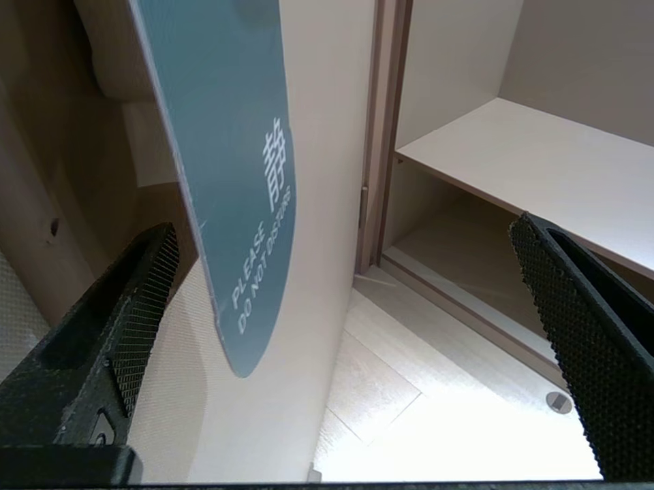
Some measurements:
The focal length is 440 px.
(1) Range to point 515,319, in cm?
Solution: About 117.4 centimetres.
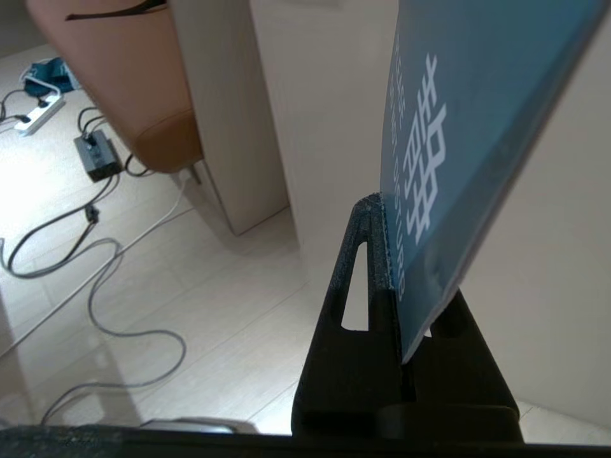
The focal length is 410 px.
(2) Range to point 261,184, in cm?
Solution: About 117.6 centimetres.
